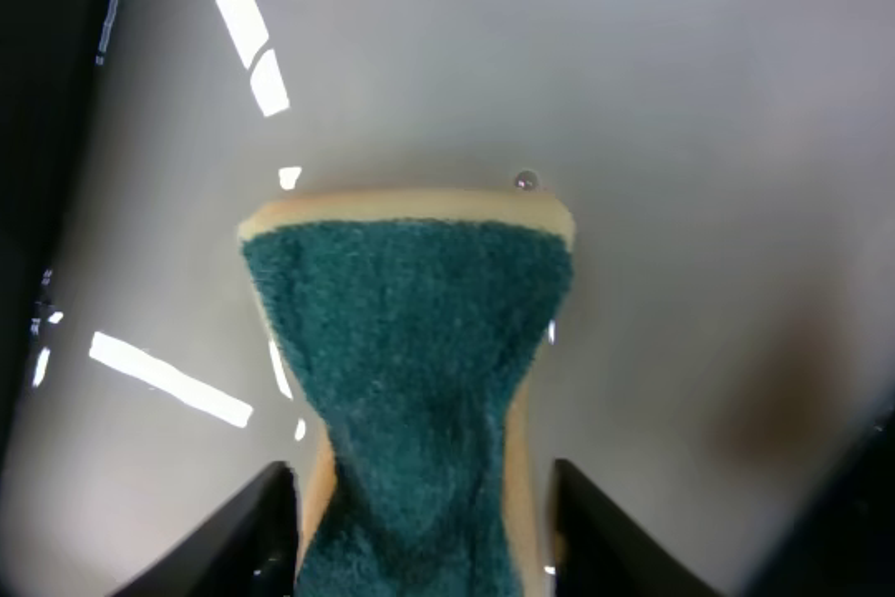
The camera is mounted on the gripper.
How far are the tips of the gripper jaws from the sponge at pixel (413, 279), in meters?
About 0.040 meters from the sponge at pixel (413, 279).
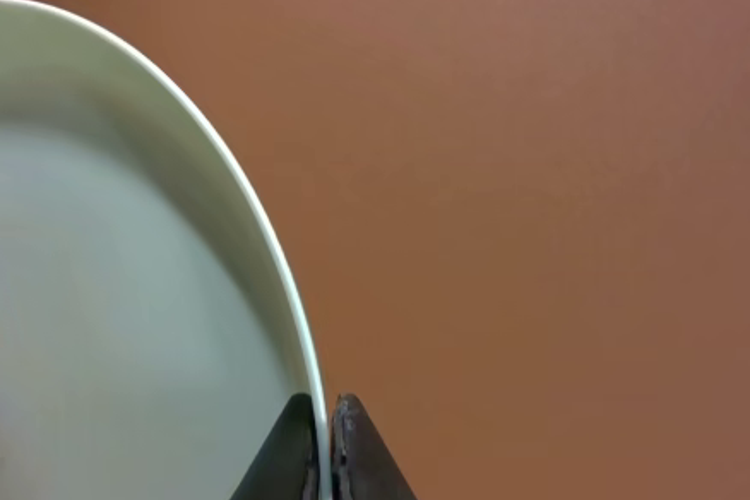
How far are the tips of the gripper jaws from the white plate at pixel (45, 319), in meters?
About 0.068 meters from the white plate at pixel (45, 319).
